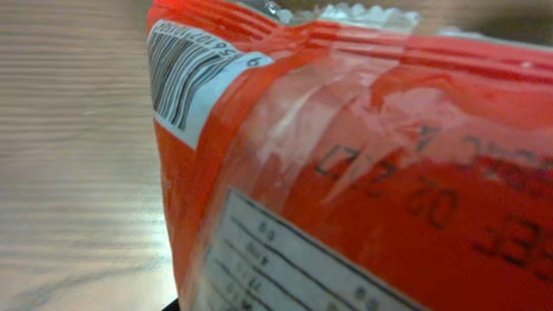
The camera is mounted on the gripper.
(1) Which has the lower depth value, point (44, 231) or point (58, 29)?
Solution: point (58, 29)
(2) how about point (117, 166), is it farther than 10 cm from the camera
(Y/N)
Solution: Y
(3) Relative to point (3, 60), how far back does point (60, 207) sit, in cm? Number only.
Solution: 2.4
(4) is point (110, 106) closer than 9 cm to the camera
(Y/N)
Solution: N
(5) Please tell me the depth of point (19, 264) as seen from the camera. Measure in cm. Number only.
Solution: 17.2
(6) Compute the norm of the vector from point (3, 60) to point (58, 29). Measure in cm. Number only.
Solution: 3.2
